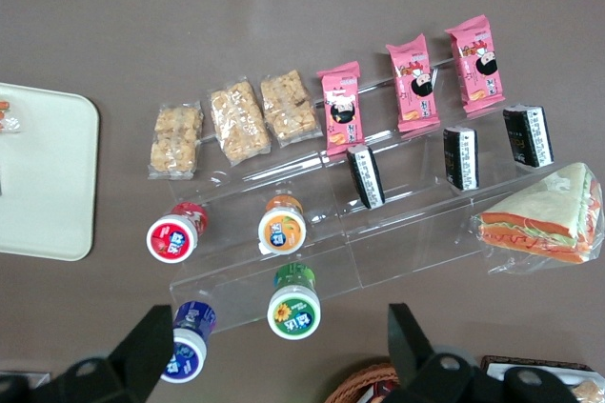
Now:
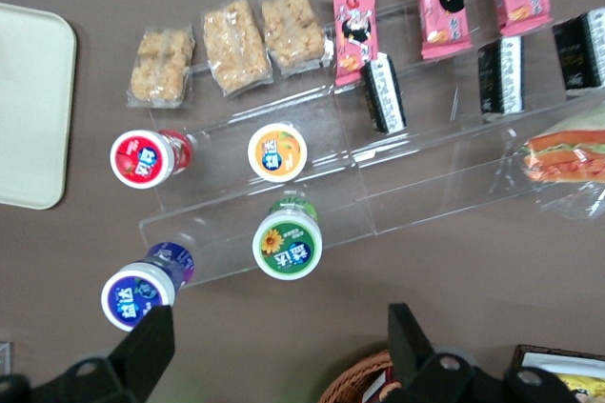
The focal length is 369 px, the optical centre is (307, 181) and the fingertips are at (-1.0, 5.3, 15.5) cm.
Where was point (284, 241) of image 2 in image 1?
[291, 312]
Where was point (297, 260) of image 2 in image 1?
[302, 325]
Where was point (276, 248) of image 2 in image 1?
[286, 317]
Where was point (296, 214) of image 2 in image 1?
[300, 290]
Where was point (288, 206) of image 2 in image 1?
[293, 283]
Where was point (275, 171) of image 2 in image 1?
[281, 246]
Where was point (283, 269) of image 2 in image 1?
[291, 332]
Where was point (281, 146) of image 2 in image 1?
[285, 227]
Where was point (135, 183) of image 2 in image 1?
[167, 259]
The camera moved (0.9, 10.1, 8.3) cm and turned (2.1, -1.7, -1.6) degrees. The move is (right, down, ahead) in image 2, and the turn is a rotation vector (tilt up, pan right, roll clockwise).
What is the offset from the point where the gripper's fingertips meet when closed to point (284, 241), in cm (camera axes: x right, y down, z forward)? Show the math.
Same point in image 1: (291, 312)
Lens distortion: small
With the camera's turn undone = (291, 312) rotated by (-2.1, 1.7, 1.6) degrees = (298, 327)
Parallax in y = 327 − 241 = 86 px
Pixels from centre = 327 − 181 = 146 px
Depth = (focal length × move down − pixels from centre × move ahead) / parallax = (369 × 10.1 − 146 × 8.3) / 86 = (3726.9 − 1211.8) / 86 = 2515.1 / 86 = 29.2 cm
Right of the camera = (x − centre x) × depth / focal length = (284 − 307) × 29.2 / 369 = -1.8 cm
Down from the camera = (y − centre y) × depth / focal length = (241 − 181) × 29.2 / 369 = 4.7 cm
From the fingertips = (right, down, depth) − fingertips = (-1.8, 4.7, 29.2) − (-1.0, 5.3, 15.5) = (-0.8, -0.6, 13.7) cm
Would the fingertips close on that exact spot? no
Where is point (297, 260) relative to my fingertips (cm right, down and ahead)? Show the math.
Same point in image 1: (302, 325)
Lens distortion: small
With the camera's turn undone = (302, 325) rotated by (-2.1, 1.7, 1.6) degrees = (309, 341)
Parallax in y = 341 − 260 = 81 px
Pixels from centre = 341 − 181 = 160 px
Depth = (focal length × move down − pixels from centre × move ahead) / parallax = (369 × 10.1 − 160 × 8.3) / 81 = (3726.9 − 1328) / 81 = 2398.9 / 81 = 29.6 cm
Right of the camera = (x − centre x) × depth / focal length = (297 − 307) × 29.6 / 369 = -0.8 cm
Down from the camera = (y − centre y) × depth / focal length = (260 − 181) × 29.6 / 369 = 6.3 cm
From the fingertips = (right, down, depth) − fingertips = (-0.8, 6.3, 29.6) − (-1.0, 5.3, 15.5) = (0.2, 1.0, 14.1) cm
Would the fingertips close on that exact spot? no
